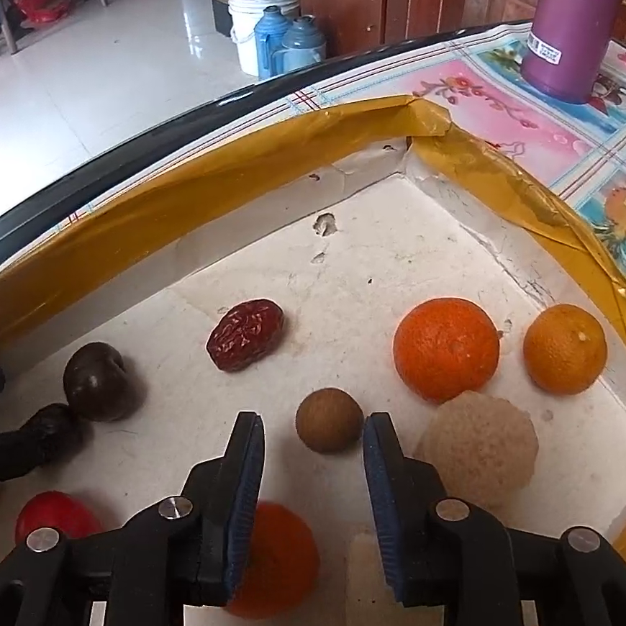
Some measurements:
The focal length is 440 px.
Give me the width of the small round brown fruit at x=330, y=419, please. Report lengths in cm. Answer: 2.0 cm
What's the distance from my viewpoint to the small round brown fruit at x=330, y=419, in cm? Answer: 13.1 cm
